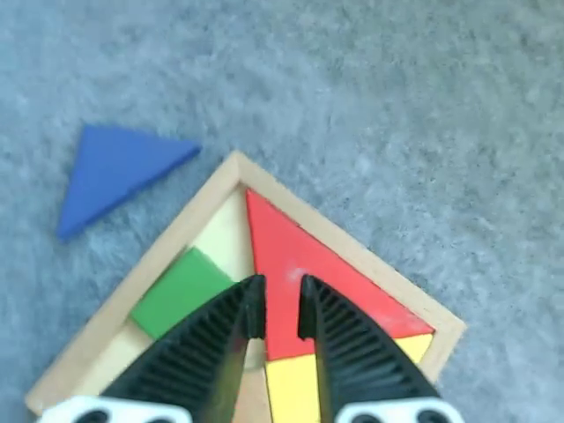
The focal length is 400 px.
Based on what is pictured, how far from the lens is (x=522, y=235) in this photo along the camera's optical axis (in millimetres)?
185

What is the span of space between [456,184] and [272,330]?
108mm

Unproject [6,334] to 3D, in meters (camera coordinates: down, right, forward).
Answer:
(0.047, -0.109, 0.151)

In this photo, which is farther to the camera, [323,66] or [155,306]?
[323,66]

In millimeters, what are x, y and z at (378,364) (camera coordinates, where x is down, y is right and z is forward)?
(33, 19, 87)

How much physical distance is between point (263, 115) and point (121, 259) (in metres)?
0.087

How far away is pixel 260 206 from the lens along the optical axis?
0.538ft

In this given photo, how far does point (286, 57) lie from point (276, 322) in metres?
0.122

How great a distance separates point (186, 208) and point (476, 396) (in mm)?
143

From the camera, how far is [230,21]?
7.49 inches

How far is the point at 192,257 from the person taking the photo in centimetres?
15.4

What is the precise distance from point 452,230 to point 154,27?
6.52 inches

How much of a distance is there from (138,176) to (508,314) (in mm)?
168

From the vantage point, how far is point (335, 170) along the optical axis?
0.595 ft

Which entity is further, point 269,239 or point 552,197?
point 552,197

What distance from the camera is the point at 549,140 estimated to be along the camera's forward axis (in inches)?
7.81

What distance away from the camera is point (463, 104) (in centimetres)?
19.7

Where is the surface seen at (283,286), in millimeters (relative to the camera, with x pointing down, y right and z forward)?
(30, -4, 158)

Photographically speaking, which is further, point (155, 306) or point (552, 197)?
point (552, 197)

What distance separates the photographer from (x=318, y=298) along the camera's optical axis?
0.112 meters

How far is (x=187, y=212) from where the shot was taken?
162 millimetres
